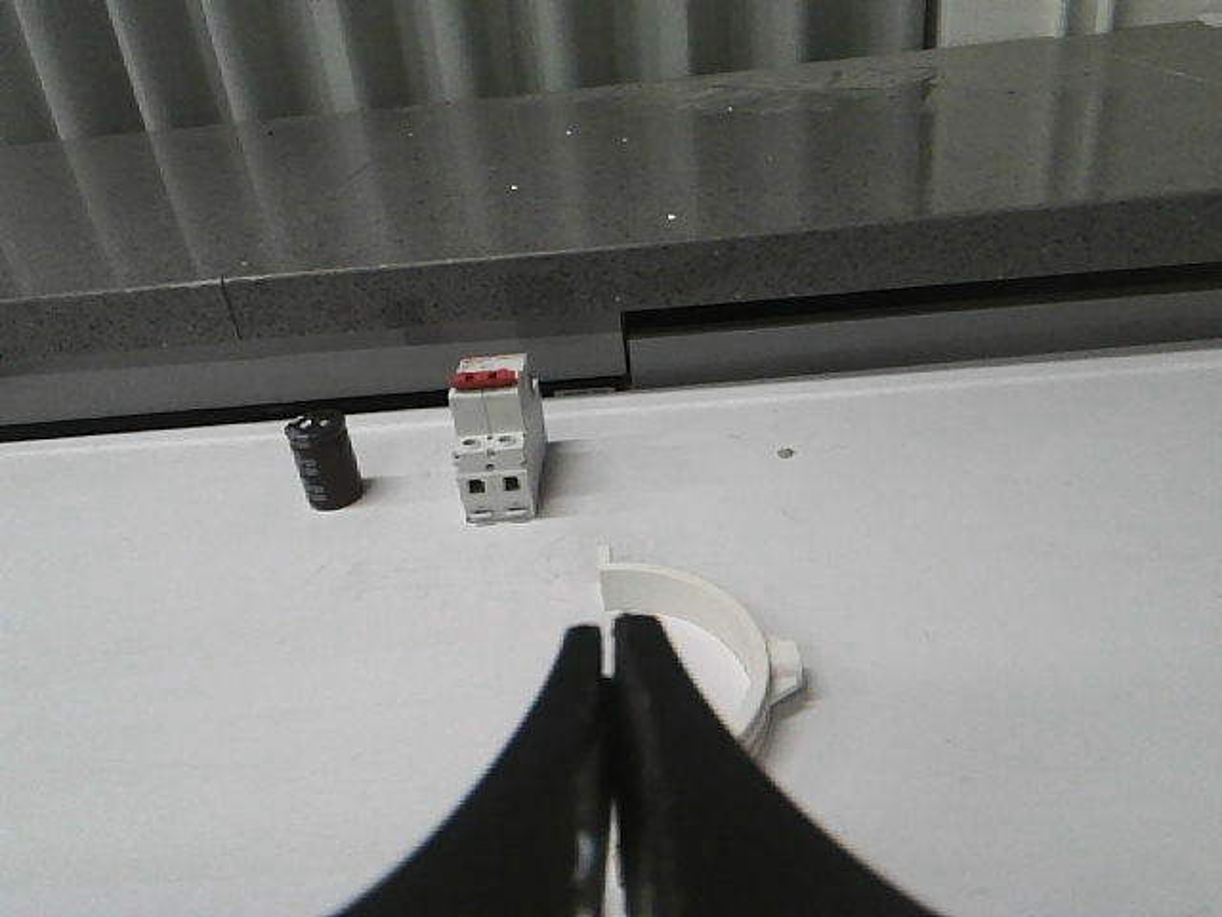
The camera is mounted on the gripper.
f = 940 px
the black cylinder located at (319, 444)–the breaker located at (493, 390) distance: 0.100 m
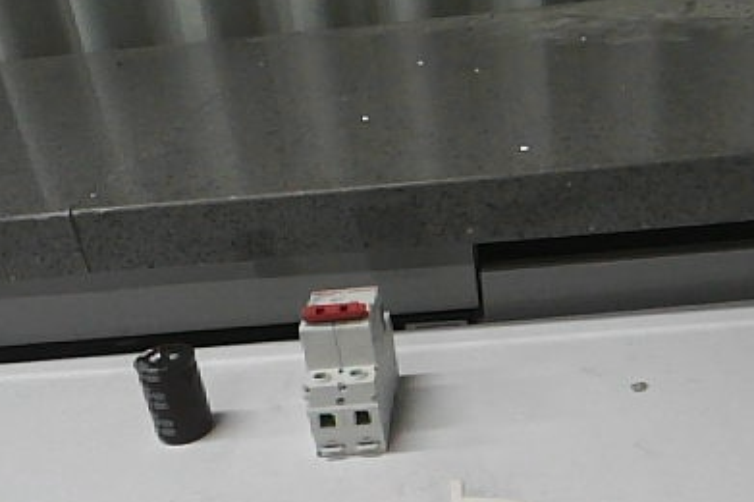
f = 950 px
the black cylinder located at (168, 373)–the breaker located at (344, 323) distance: 0.100 m
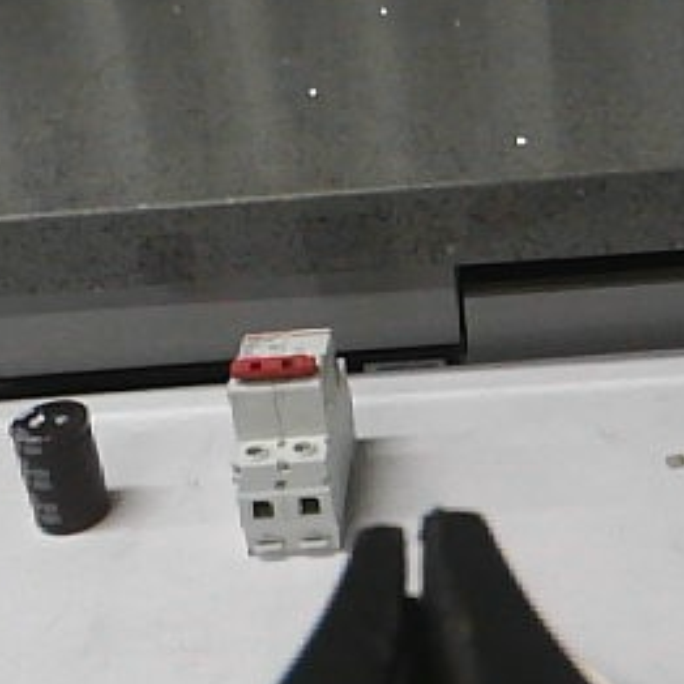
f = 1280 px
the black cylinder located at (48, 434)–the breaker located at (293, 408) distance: 0.100 m
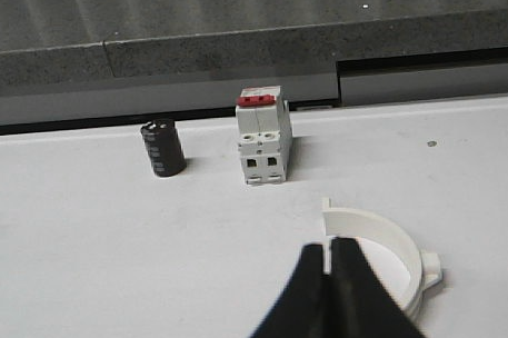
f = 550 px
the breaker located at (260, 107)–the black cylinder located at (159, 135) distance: 0.098 m
